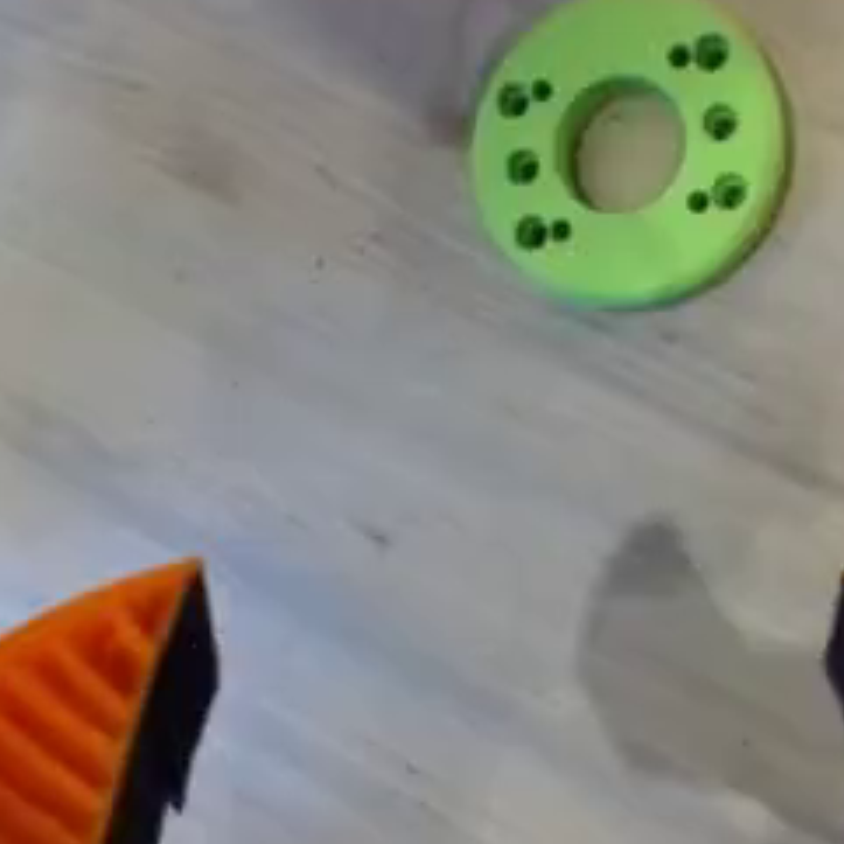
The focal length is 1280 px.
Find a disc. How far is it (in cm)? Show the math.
Location: (628, 148)
Endpoints: (519, 263), (747, 35)
Apparent size = sqrt((747 - 519)^2 + (263 - 35)^2) = 322 px
Physical size ≈ 8.7 cm
Distance = focal length * physical size / apparent size = 1280 * 8.7 / 322 = 34.6 cm
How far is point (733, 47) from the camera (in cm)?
35.1
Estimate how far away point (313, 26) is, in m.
0.413
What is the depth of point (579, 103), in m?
0.369
